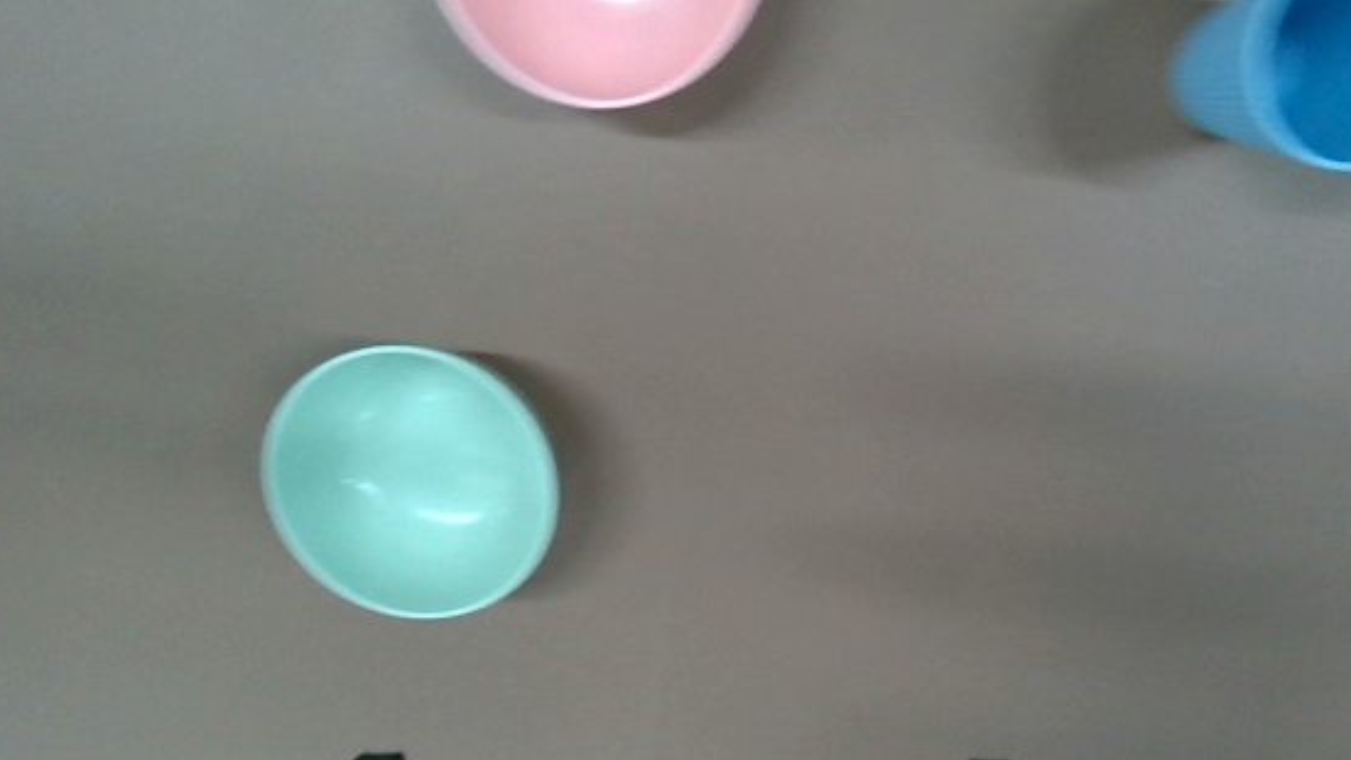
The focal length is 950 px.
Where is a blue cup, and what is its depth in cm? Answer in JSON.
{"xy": [1339, 47], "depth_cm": 39.4}
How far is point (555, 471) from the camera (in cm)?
45.5
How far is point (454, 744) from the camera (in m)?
0.542
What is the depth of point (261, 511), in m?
0.504
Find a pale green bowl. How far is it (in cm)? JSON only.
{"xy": [410, 481], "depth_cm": 49.0}
